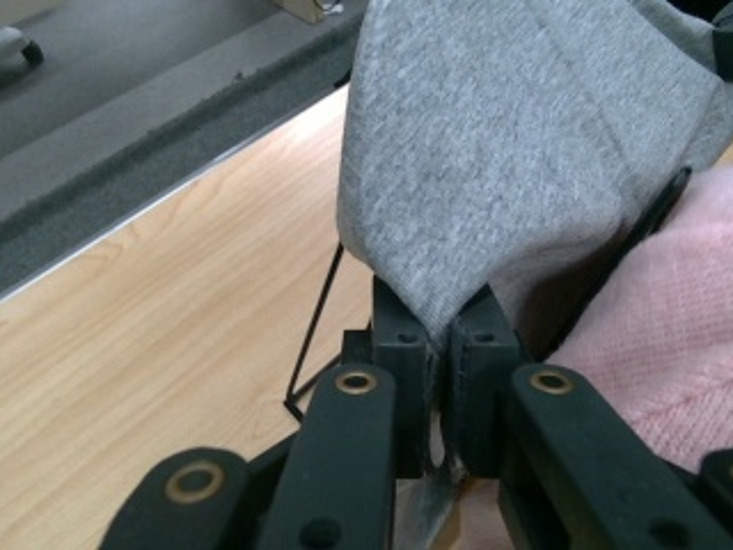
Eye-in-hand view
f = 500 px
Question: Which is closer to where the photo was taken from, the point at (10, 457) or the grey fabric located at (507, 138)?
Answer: grey fabric located at (507, 138)

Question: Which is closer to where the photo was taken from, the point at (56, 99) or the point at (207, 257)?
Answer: point at (207, 257)

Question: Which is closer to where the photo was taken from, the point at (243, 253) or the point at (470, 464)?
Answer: point at (470, 464)

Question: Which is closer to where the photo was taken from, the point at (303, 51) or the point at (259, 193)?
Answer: point at (259, 193)

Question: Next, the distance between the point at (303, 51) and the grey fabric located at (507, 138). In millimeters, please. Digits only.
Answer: 1492

